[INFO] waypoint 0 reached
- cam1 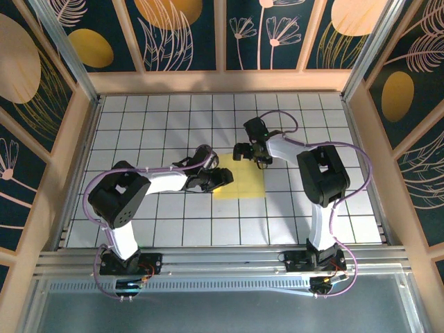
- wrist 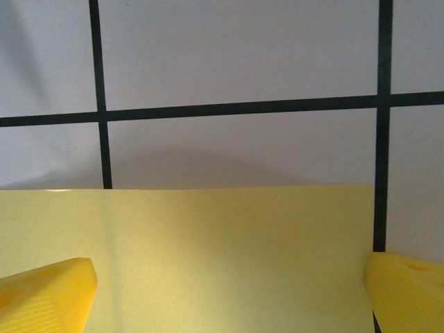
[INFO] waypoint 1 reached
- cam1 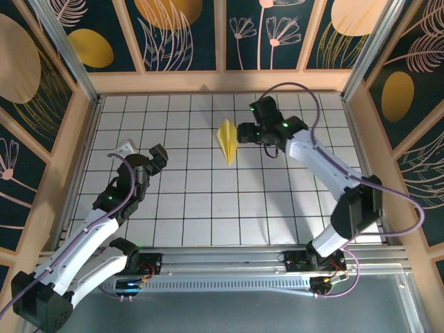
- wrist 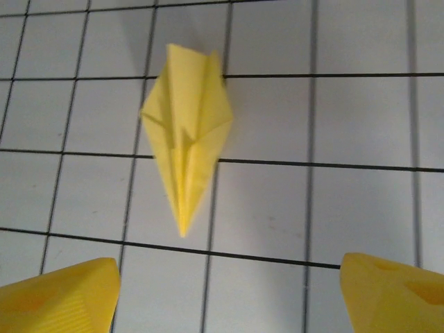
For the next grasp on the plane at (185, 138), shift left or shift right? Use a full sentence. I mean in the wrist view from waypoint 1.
Relative to the end effector, the plane at (185, 138) falls on the left.
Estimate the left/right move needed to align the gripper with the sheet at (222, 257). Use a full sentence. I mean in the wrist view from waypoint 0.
To be in line with the sheet at (222, 257), the fingertips should slide 0.2 centimetres left.
